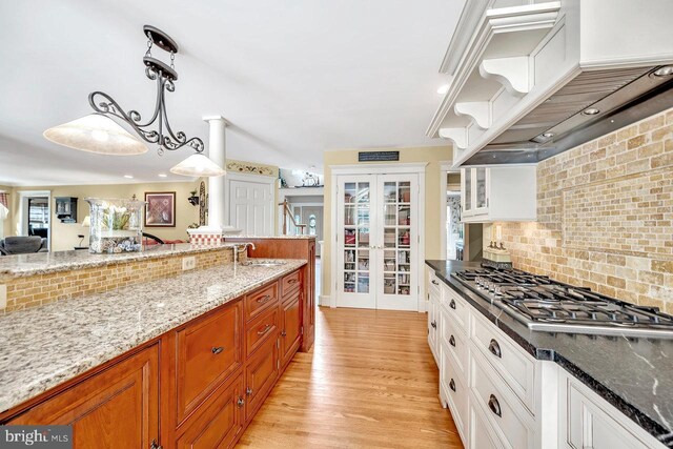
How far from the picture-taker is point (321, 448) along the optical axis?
1487 mm

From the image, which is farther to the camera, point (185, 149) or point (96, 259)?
point (185, 149)

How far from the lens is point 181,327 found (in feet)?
3.28

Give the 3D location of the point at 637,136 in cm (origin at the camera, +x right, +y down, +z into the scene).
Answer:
(129, -38, 114)

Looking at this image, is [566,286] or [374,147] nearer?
[566,286]

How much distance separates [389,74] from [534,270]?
1.84 m

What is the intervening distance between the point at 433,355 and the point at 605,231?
1604 mm

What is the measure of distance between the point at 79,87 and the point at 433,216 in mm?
4145

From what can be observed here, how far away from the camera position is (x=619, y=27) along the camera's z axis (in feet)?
2.46

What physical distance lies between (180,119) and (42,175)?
20.7 ft

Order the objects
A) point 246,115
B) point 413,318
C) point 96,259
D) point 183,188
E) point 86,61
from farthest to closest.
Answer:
point 183,188, point 413,318, point 246,115, point 86,61, point 96,259

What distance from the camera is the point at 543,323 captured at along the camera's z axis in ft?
2.97

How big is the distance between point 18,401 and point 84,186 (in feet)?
32.5

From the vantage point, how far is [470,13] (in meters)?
1.48

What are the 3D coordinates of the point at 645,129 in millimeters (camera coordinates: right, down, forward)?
(1281, -393, 1113)

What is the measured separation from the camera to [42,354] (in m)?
0.66

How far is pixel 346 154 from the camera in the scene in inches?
163

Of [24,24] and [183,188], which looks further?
[183,188]

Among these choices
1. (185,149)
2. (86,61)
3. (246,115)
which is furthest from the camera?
(185,149)

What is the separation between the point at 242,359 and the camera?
145 cm

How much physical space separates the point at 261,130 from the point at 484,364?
3278 mm

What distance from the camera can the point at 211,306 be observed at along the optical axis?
3.73ft

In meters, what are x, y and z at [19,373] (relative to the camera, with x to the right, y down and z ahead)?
(-0.68, 0.32, 0.58)
